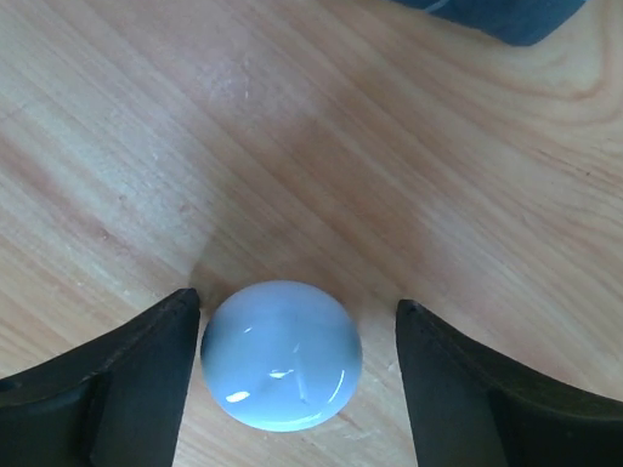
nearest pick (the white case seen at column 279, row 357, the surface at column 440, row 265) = white case seen at column 279, row 357
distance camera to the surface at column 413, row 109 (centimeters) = 13
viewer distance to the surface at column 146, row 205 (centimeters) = 14
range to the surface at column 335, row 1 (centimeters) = 12
